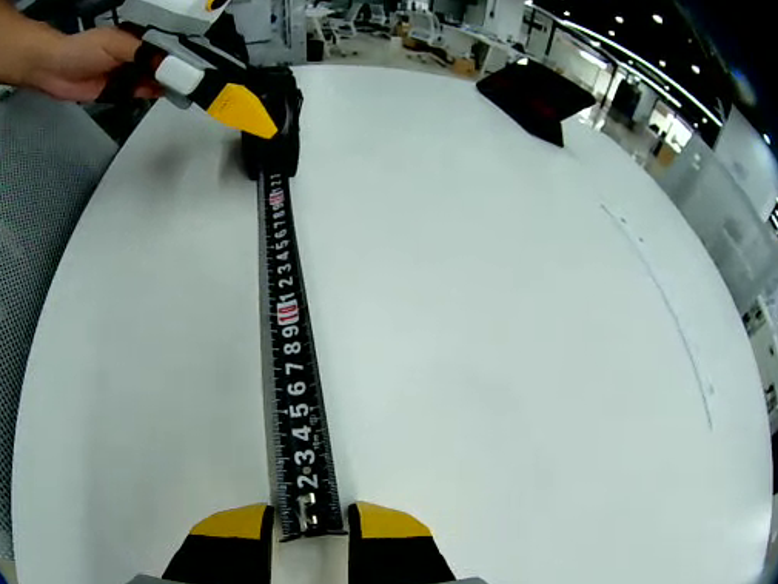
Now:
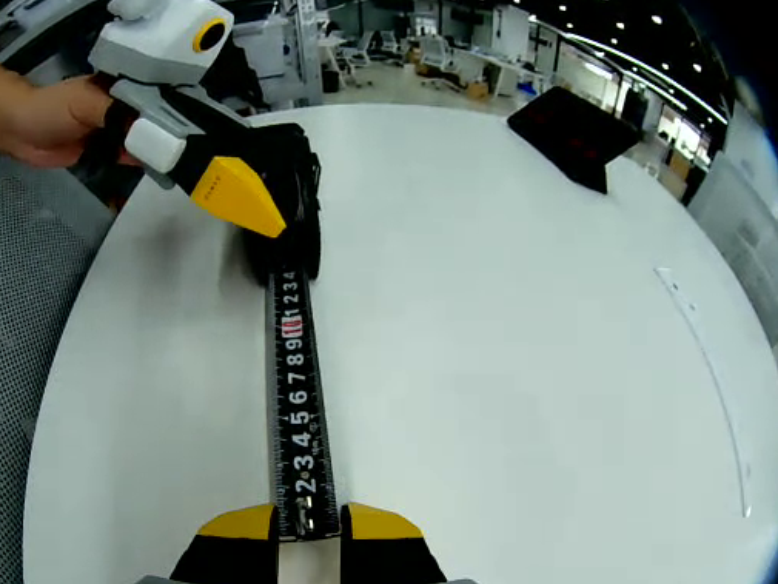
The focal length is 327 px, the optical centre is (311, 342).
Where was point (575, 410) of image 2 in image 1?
[516, 284]
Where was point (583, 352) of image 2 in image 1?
[523, 247]
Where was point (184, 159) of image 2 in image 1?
[202, 85]
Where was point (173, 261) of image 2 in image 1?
[176, 174]
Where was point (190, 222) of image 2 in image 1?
[191, 145]
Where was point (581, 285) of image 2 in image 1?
[525, 205]
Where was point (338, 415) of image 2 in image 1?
[313, 265]
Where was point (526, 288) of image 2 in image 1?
[472, 199]
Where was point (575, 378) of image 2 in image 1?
[515, 262]
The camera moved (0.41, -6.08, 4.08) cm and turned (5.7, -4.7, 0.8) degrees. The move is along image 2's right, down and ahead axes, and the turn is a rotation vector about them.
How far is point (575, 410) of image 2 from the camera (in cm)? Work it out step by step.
Match in image 1: (516, 284)
Lens distortion: too large to triangulate
Estimated depth ≈ 13.5 cm
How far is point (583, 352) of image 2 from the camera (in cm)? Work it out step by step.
Match in image 1: (523, 247)
Lens distortion: too large to triangulate
Estimated depth ≈ 15.3 cm
